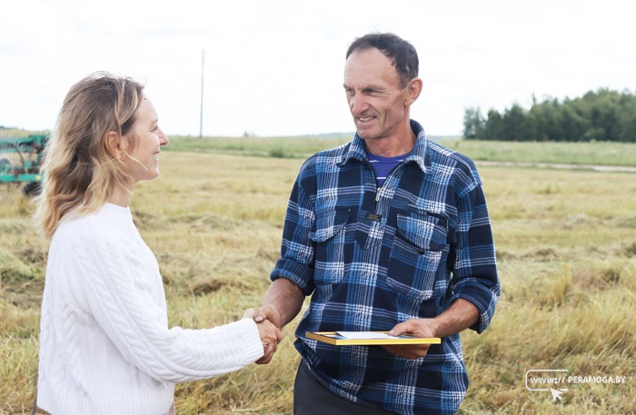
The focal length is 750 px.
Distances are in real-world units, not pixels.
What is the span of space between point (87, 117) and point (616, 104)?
5424cm

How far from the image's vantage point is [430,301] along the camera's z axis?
8.32 ft

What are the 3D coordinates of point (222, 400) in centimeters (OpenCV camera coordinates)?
(-52, 106, 409)

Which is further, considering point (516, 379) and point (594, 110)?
point (594, 110)

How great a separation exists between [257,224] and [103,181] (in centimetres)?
891

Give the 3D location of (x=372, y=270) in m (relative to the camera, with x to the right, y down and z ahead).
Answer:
(0.18, 0.21, 2.53)

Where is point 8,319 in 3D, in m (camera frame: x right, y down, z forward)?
(-2.17, 0.78, 5.26)

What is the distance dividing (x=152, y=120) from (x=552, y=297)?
4.90 metres

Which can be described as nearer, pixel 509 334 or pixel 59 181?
pixel 59 181

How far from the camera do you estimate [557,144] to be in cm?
4319

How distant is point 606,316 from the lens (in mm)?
5301

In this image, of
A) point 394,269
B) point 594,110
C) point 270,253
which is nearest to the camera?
point 394,269

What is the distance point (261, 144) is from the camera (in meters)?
42.7

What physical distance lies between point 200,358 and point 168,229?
8.14 metres

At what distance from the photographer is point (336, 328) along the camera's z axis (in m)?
2.52

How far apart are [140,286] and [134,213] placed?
887 centimetres

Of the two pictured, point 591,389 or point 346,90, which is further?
point 591,389

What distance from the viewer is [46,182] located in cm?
212

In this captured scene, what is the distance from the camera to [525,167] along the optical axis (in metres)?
29.5

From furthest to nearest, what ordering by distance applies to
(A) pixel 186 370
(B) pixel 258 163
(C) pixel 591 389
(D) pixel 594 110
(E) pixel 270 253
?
1. (D) pixel 594 110
2. (B) pixel 258 163
3. (E) pixel 270 253
4. (C) pixel 591 389
5. (A) pixel 186 370

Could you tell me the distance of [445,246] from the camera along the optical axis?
2.58m

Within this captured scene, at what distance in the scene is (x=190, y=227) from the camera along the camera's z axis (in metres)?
10.1

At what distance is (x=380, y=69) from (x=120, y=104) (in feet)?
3.22
